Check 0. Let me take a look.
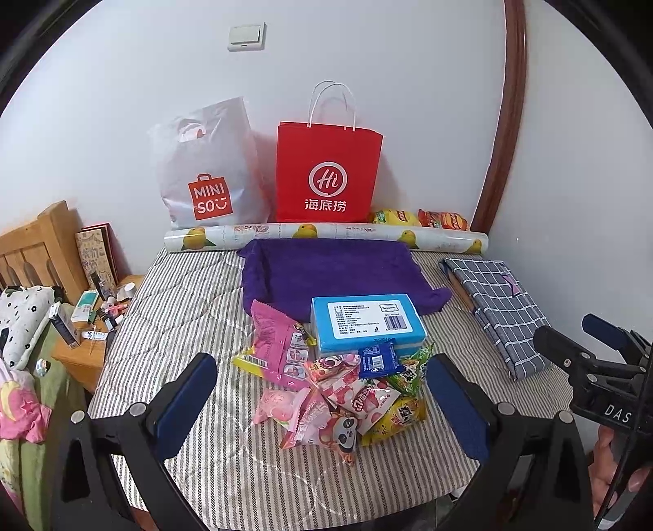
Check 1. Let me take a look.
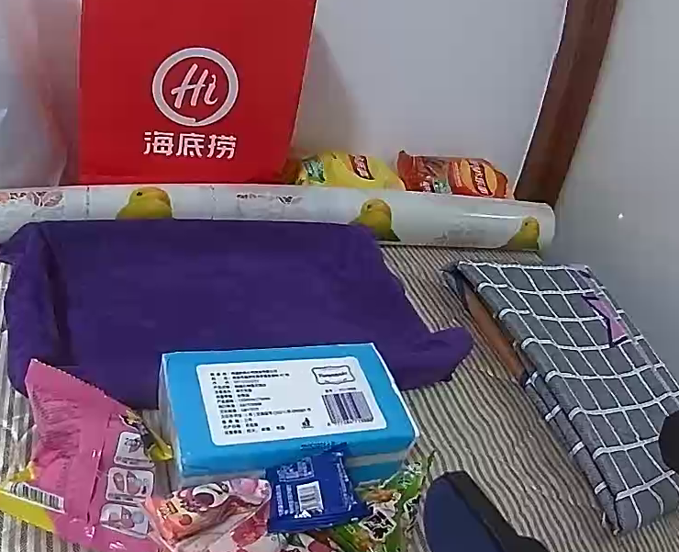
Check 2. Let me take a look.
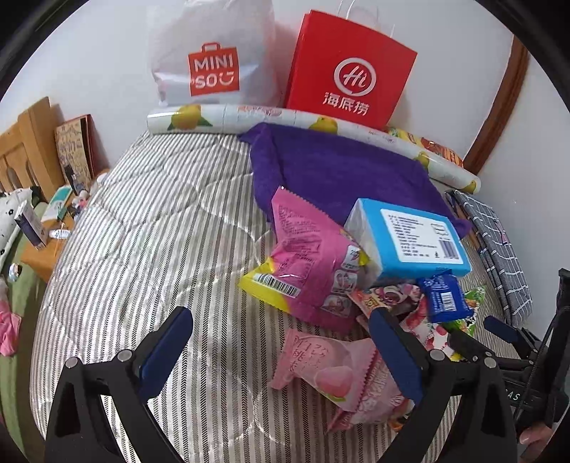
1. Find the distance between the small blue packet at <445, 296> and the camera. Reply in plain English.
In camera coordinates, the small blue packet at <445, 296> has a depth of 15.5 centimeters.
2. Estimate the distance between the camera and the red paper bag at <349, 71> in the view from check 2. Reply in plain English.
The distance between the camera and the red paper bag at <349, 71> in the view from check 2 comes out to 29.6 centimeters.
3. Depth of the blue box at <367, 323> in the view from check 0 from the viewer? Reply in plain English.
Along the camera's viewing axis, the blue box at <367, 323> in the view from check 0 is 33.7 centimeters out.
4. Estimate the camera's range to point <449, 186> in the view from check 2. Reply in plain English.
The distance from the camera to point <449, 186> in the view from check 2 is 46.0 centimeters.
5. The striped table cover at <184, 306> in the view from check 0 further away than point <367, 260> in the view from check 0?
no
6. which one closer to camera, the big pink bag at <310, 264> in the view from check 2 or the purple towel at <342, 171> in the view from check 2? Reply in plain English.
Of the big pink bag at <310, 264> in the view from check 2 and the purple towel at <342, 171> in the view from check 2, the shallower in depth is the big pink bag.
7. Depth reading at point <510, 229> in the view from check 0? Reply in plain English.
The distance between the camera and point <510, 229> in the view from check 0 comes out to 64.5 centimeters.
